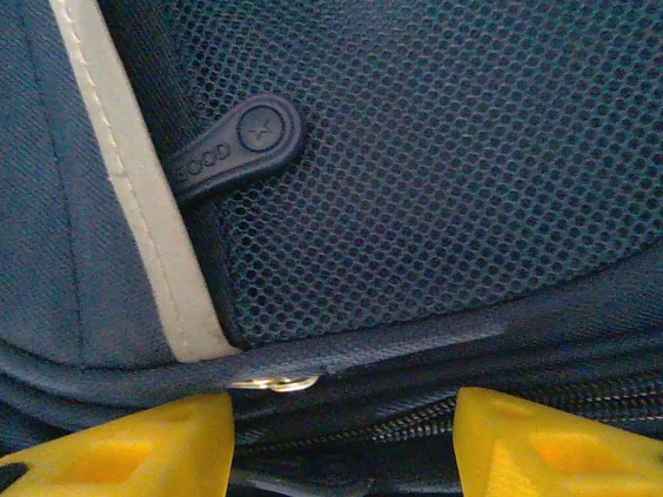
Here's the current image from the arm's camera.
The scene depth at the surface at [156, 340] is 88 millimeters.
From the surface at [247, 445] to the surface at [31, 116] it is 81 millimeters.
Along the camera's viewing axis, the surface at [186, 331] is 87 millimeters out.
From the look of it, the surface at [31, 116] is 93 millimeters from the camera.
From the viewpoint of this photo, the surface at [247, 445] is 97 millimeters away.
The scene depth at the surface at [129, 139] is 83 millimeters.
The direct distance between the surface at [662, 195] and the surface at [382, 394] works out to 61 millimeters.
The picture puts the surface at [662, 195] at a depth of 78 millimeters.
